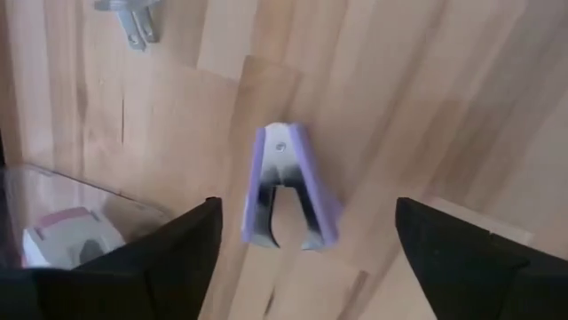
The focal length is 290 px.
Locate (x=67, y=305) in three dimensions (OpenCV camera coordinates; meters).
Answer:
(-0.030, 0.020, 0.040)

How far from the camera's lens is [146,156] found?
0.16 metres

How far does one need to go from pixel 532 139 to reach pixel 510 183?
1.8 centimetres

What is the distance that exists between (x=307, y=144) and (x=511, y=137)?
0.255 feet

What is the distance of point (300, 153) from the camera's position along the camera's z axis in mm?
120

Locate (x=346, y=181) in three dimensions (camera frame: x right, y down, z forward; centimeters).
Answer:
(2.7, 0.9, 13.1)

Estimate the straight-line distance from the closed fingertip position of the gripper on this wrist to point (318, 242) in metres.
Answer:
0.02

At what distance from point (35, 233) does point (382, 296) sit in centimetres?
18.2

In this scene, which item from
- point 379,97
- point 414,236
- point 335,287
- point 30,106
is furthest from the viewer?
point 30,106

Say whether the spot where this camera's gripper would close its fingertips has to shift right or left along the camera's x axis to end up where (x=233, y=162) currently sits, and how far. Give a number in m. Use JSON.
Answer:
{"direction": "left", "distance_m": 0.036}

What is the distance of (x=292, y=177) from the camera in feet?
0.40

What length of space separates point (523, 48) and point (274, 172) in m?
0.10

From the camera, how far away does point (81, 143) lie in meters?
0.17

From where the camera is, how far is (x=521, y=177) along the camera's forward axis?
0.11 meters

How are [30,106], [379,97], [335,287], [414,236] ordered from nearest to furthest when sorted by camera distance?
[414,236]
[379,97]
[335,287]
[30,106]

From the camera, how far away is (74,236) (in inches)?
5.93

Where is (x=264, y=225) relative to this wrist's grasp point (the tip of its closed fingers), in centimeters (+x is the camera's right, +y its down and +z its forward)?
(-2.0, 0.9, 1.8)

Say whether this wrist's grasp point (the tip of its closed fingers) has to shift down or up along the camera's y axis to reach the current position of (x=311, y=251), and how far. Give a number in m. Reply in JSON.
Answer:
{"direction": "down", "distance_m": 0.026}

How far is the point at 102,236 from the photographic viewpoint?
0.516ft

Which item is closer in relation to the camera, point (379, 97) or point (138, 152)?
point (379, 97)

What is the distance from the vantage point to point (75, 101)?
16.1cm

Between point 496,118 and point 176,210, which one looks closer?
point 496,118

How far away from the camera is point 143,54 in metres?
0.14

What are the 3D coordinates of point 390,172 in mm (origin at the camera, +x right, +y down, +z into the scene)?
(45, 4, 124)

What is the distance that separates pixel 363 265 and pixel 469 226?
7.1 cm

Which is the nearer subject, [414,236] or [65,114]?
[414,236]

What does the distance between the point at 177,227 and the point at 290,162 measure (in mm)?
56
